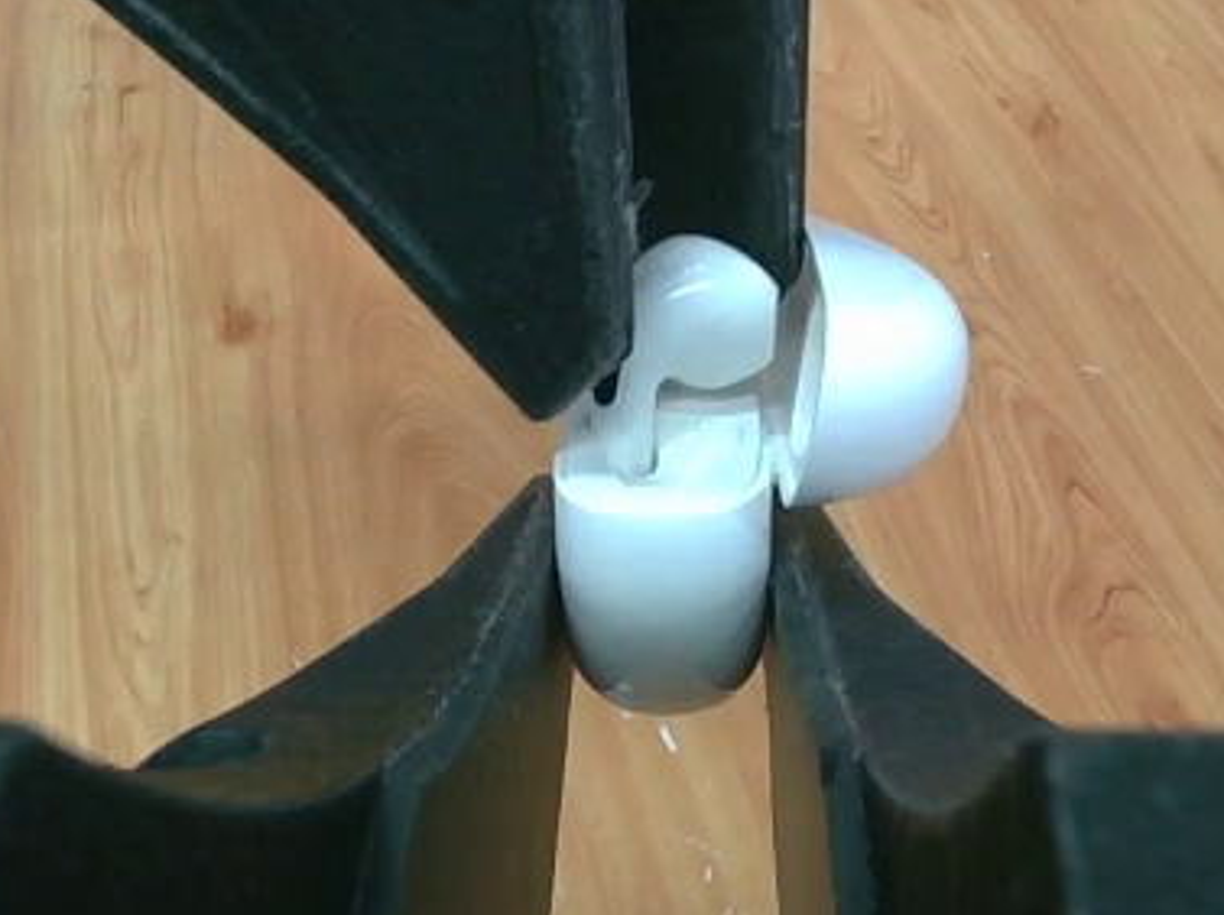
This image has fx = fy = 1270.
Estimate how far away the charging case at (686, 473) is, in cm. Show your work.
Physical span ≈ 4.5 cm
Edges: (565, 620), (879, 243)
Apparent span = √((879 - 565)² + (620 - 243)²) = 491 px
Distance from the camera = focal length · physical span / apparent span = 1270 · 4.5 / 491 = 11.6 cm
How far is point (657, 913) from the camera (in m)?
0.320
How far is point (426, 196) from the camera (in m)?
0.106
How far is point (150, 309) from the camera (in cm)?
41.8
